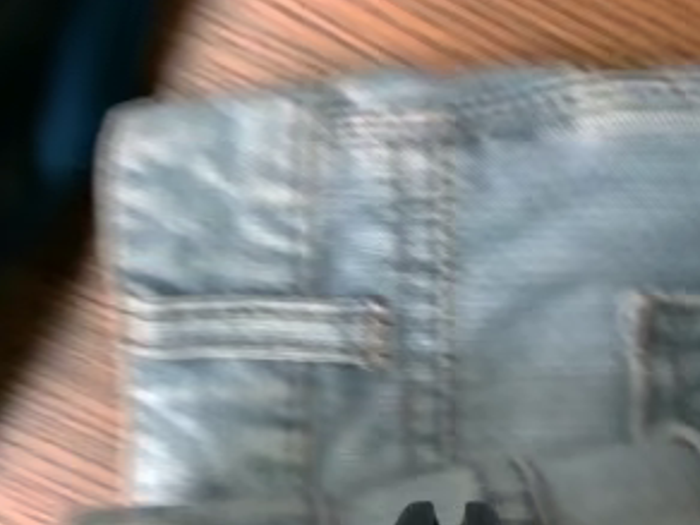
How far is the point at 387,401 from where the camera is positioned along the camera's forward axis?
152 millimetres

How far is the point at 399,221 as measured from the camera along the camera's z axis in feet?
0.472

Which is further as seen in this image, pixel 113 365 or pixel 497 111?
pixel 113 365

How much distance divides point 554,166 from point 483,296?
0.028 m

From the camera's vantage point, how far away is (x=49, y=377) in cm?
17.5

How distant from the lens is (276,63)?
163mm

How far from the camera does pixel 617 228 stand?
0.449ft

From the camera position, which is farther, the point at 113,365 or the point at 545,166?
the point at 113,365

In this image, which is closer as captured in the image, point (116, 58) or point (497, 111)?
point (497, 111)

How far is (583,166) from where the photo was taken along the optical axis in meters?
0.133

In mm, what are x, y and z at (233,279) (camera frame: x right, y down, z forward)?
(-21, 3, 151)

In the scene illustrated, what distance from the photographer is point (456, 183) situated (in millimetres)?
140

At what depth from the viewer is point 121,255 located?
0.503 feet

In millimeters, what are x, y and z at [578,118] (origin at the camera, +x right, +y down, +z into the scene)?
(40, -25, 132)

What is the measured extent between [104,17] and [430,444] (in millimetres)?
102

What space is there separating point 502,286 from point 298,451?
2.03 inches

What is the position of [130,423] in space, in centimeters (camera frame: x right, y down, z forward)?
(-4.5, 3.3, 16.8)

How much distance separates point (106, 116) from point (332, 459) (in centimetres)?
7.9

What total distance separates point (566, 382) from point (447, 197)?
0.043 meters

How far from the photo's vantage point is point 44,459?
17.6cm

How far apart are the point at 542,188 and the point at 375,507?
0.223ft
